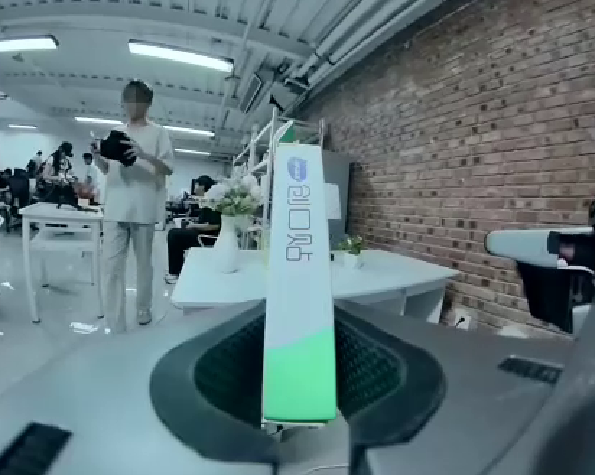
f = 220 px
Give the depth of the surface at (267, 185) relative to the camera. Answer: 2.08 meters
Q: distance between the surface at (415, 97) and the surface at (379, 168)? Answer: 0.60 meters
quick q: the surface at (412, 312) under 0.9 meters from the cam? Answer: no
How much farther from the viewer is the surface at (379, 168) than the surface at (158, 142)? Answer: 0.45 meters
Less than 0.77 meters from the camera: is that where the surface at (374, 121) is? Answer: no
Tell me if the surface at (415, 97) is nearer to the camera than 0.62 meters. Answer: no
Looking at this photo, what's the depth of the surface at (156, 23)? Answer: 1.21 meters
